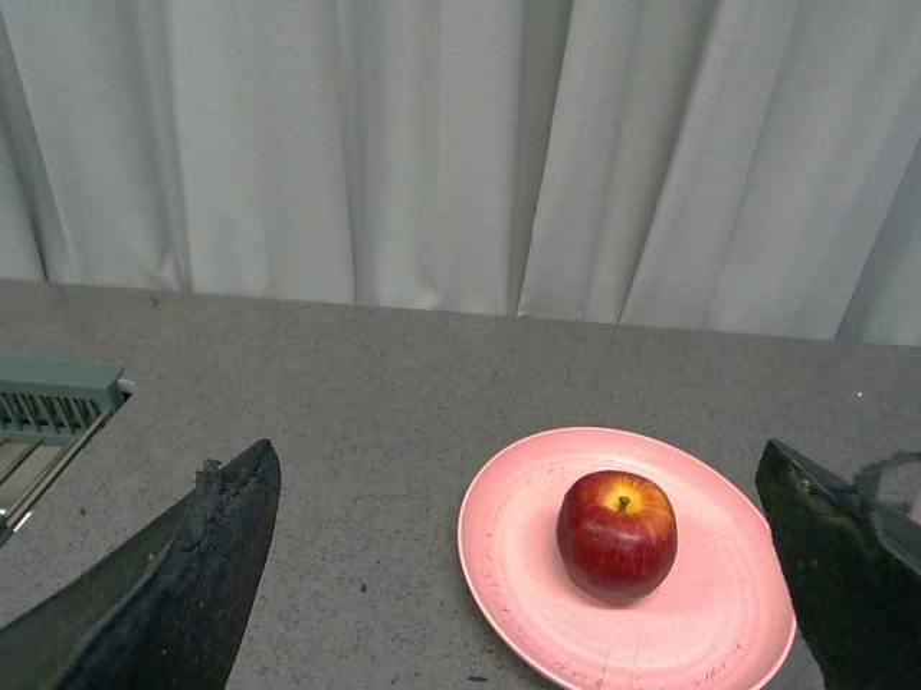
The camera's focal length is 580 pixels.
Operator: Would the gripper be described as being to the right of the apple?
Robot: No.
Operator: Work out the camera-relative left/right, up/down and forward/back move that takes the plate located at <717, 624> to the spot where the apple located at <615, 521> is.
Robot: Left by 72 millimetres, then up by 74 millimetres, then back by 18 millimetres.
